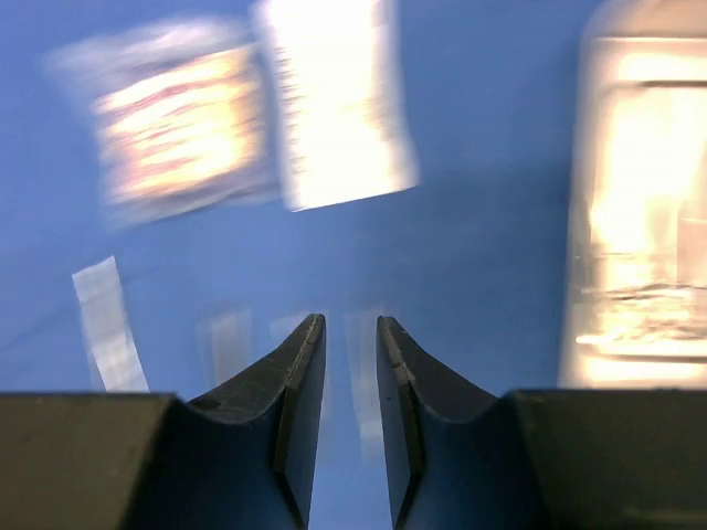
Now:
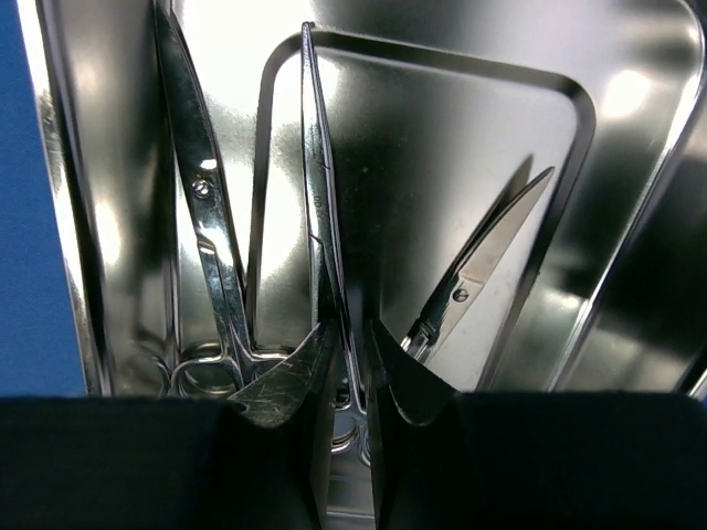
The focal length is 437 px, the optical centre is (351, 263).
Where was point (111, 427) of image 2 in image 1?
on the gripper
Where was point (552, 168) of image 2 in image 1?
out of view
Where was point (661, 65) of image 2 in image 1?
out of view
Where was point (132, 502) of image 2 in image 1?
on the gripper
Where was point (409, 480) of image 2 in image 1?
on the gripper
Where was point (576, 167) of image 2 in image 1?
out of view
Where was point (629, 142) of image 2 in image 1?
out of view
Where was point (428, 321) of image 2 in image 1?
out of view
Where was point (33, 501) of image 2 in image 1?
on the gripper
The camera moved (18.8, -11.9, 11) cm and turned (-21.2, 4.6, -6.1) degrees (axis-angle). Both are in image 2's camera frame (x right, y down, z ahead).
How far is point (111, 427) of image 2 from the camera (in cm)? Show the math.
Match in image 1: it moves with the camera, so can't triangulate
Depth by eye ≈ 3.2 cm
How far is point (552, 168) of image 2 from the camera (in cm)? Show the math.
Match in image 1: out of view, so can't triangulate
Depth by eye ≈ 12.6 cm
